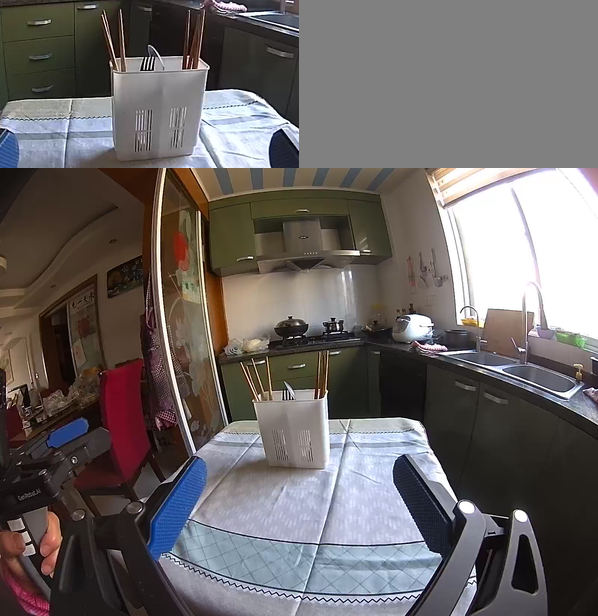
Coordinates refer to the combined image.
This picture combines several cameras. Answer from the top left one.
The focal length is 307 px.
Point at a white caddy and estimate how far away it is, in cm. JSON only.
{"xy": [160, 113], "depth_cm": 45.4}
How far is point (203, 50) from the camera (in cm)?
150.2
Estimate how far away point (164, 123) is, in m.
0.461
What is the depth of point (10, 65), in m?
1.788
